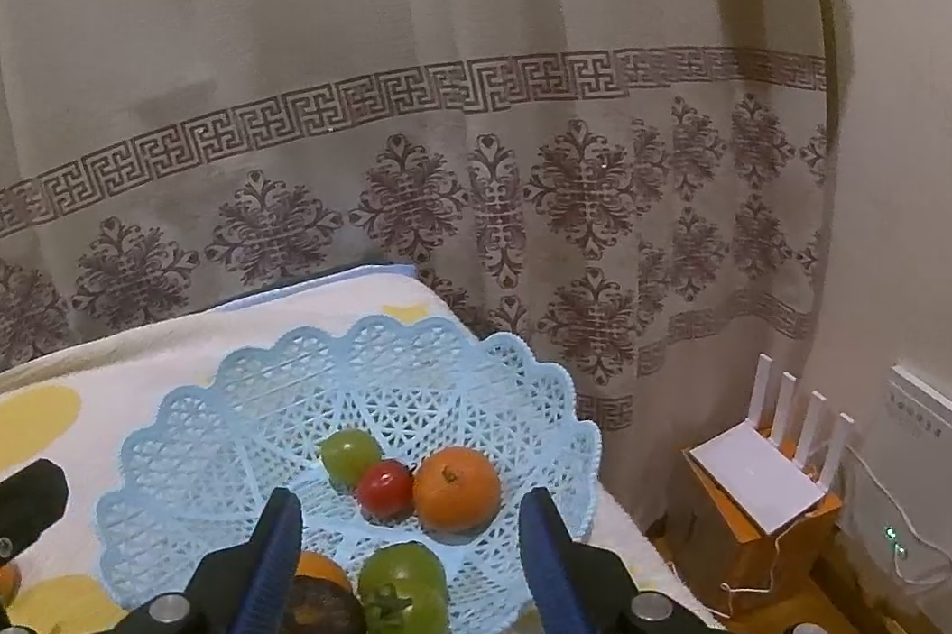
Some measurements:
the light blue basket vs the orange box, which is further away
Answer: the orange box
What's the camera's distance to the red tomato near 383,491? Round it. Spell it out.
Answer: twenty-five centimetres
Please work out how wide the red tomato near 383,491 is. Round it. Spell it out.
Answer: three centimetres
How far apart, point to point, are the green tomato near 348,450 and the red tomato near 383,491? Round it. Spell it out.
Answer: three centimetres
